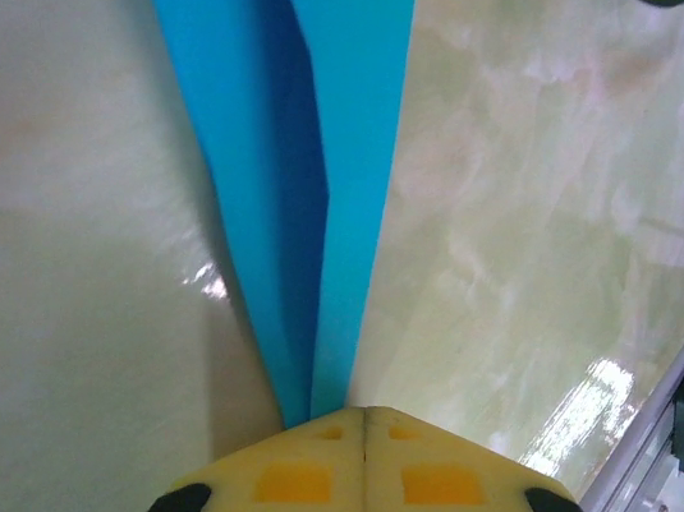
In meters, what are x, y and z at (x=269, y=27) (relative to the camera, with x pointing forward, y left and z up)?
(0.062, 0.009, 0.028)

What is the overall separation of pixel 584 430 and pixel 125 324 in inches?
6.79

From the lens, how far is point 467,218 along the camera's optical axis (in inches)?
4.05

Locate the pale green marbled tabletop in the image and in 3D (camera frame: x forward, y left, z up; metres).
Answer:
(564, 195), at (0.128, -0.058, 0.016)

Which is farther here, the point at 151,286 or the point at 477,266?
the point at 477,266

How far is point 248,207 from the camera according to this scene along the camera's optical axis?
0.068 metres

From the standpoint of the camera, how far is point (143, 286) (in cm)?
6.3

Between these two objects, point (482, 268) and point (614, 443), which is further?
point (614, 443)

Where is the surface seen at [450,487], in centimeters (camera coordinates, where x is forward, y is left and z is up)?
(7.1, -1.5, -3.3)

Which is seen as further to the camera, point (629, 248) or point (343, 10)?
point (629, 248)

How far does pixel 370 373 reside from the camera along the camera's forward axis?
0.095m

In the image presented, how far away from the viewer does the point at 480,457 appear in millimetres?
71

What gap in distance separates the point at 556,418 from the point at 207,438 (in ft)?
0.409

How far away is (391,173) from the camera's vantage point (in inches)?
3.37

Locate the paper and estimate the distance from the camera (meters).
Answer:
(348, 132), 0.073 meters

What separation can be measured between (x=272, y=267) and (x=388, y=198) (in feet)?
0.084

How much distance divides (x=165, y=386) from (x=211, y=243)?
20 millimetres

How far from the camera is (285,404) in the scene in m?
0.081

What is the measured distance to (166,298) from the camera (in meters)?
0.065
